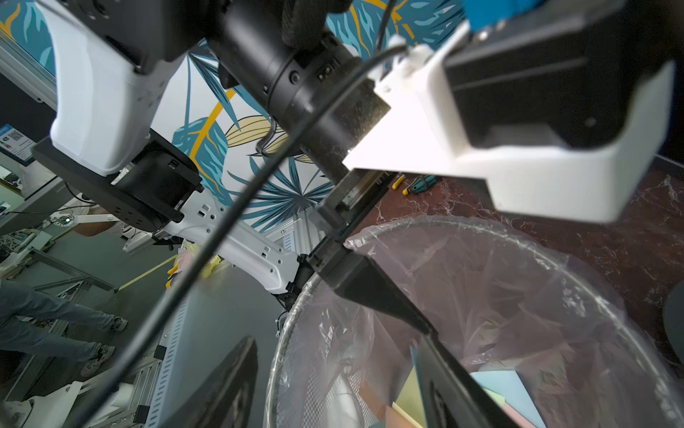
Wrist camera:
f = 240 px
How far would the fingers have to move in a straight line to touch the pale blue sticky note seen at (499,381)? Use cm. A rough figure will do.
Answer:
Something like 27 centimetres.
